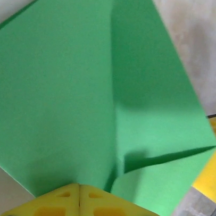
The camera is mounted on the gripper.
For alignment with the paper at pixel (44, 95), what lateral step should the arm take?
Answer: left 0.013 m
